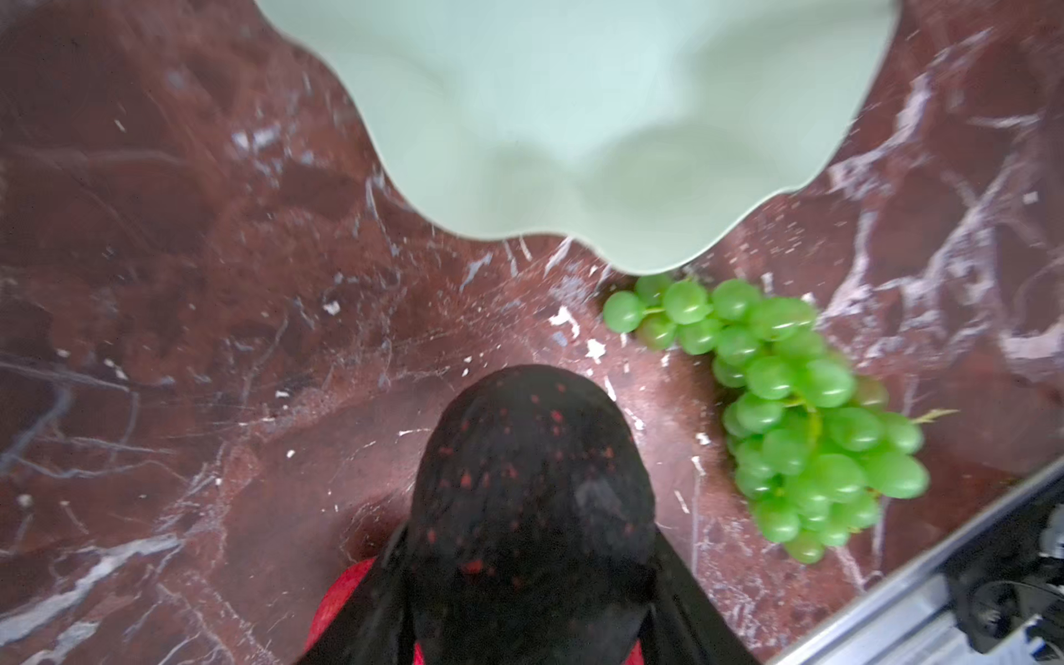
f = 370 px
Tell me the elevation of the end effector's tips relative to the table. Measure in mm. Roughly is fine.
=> 95
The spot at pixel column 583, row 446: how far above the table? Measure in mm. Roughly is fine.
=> 116
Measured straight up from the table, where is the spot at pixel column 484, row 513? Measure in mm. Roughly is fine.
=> 117
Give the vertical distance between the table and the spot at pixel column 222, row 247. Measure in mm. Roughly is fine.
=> 0
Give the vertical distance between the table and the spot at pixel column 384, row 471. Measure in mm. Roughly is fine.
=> 0
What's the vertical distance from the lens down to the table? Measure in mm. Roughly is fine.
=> 183
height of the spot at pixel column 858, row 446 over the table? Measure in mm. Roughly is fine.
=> 54
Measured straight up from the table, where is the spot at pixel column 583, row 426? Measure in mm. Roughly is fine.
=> 113
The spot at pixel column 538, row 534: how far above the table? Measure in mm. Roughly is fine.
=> 120
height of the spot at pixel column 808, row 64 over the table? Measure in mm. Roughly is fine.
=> 54
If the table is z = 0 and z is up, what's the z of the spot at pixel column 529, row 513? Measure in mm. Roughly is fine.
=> 119
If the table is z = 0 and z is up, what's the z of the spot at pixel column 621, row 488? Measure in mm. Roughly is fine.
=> 118
